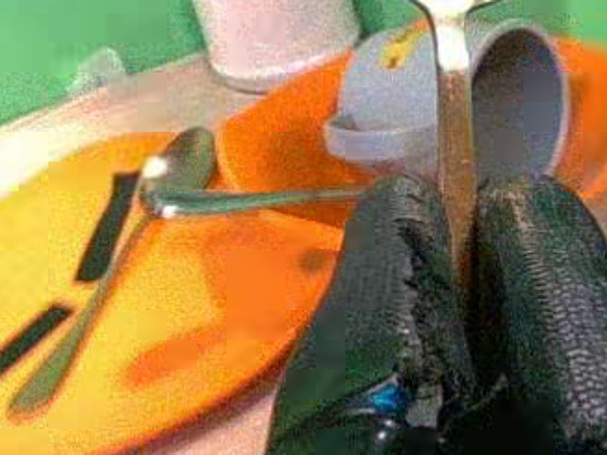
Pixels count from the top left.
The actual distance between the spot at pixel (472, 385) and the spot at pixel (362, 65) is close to 25.0 cm.
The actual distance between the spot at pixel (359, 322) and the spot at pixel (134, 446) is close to 22.4 cm.
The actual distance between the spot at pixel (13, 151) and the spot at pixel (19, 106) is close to 5.2 cm.
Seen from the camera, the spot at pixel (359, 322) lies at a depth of 6.7 cm.
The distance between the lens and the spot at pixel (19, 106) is 53.3 cm.
